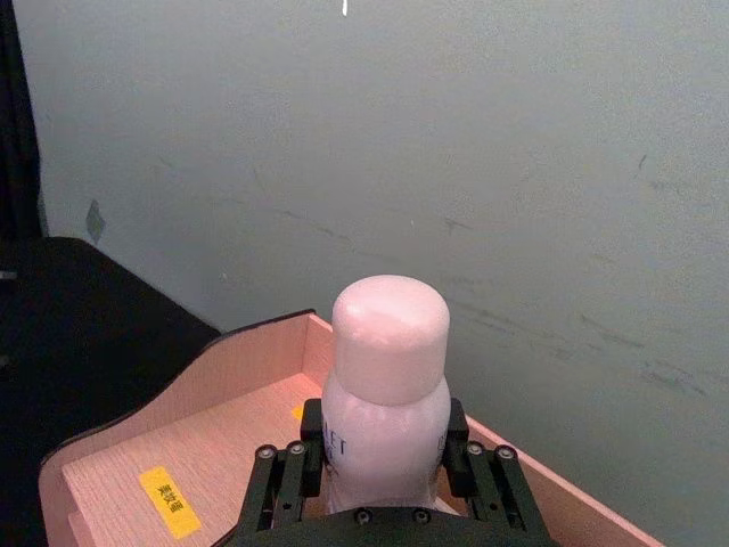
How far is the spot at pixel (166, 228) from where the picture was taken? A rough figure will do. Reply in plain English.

In this image, the depth of the spot at pixel (166, 228) is roughly 593 mm.

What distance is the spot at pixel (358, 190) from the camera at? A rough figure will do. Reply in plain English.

The distance from the camera to the spot at pixel (358, 190) comes out to 384 mm.

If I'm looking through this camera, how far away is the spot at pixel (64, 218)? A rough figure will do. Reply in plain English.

Looking through the camera, the spot at pixel (64, 218) is about 805 mm away.

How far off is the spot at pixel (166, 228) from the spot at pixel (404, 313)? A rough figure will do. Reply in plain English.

The direct distance between the spot at pixel (404, 313) and the spot at pixel (166, 228) works out to 550 mm.

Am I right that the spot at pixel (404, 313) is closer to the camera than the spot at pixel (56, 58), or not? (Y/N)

Y.

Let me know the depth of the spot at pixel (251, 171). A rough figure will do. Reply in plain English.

From where the picture was taken, the spot at pixel (251, 171) is about 463 mm away.

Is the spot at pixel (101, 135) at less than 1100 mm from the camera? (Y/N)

Y.

